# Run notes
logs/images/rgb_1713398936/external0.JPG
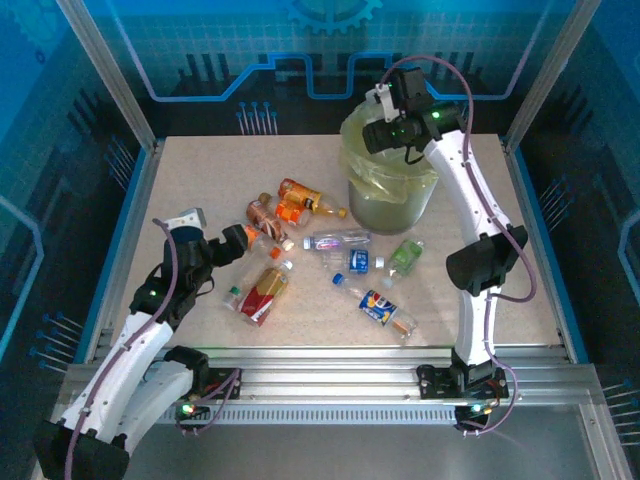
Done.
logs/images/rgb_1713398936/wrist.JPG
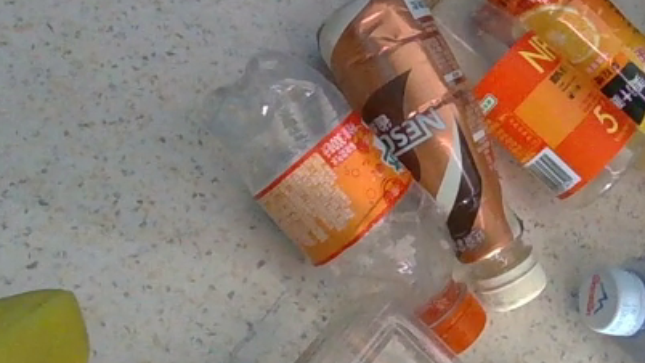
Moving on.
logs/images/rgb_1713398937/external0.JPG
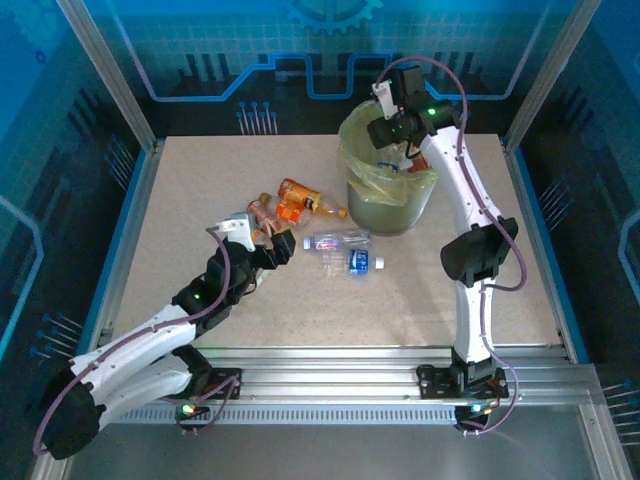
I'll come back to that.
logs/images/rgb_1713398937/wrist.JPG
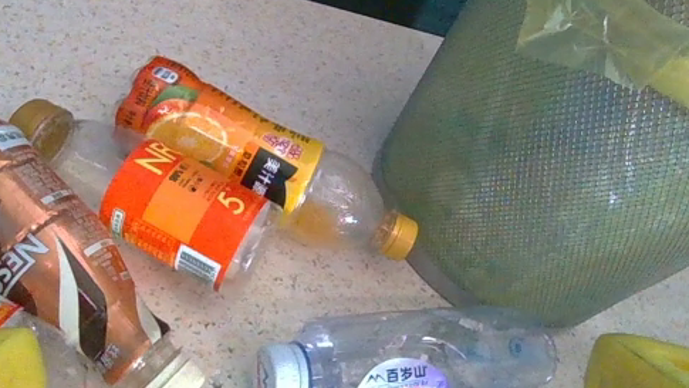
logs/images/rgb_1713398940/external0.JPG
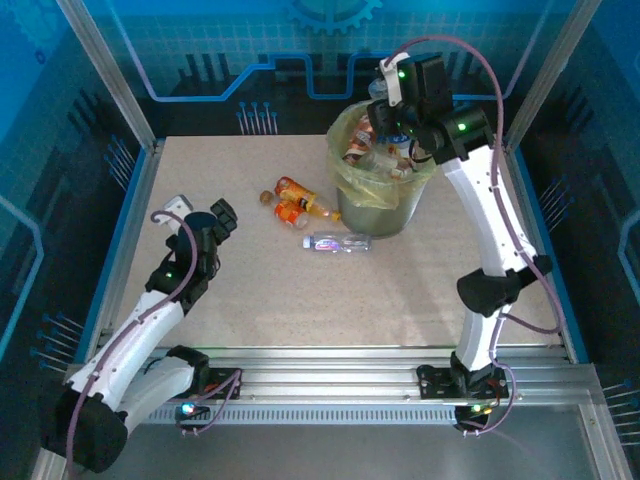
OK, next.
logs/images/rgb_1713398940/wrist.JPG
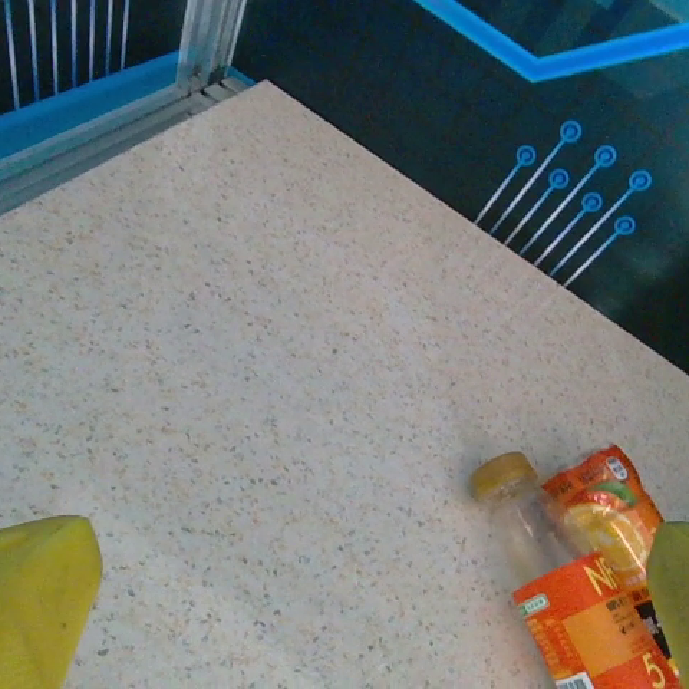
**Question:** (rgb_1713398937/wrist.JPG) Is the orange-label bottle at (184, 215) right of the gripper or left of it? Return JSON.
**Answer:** {"result": "left"}

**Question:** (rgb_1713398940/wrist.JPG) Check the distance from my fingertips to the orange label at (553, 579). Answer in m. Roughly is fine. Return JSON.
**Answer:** {"result_m": 0.25}

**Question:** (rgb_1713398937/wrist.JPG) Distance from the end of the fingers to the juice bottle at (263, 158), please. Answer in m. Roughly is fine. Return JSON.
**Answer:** {"result_m": 0.25}

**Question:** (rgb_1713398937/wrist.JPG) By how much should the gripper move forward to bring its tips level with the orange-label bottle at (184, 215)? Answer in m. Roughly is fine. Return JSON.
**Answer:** {"result_m": 0.17}

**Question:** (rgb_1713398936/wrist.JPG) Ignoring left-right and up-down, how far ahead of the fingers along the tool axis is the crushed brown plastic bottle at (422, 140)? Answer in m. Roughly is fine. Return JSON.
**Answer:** {"result_m": 0.18}

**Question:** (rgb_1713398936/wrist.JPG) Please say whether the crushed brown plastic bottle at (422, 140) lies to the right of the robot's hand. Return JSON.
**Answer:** {"result": true}

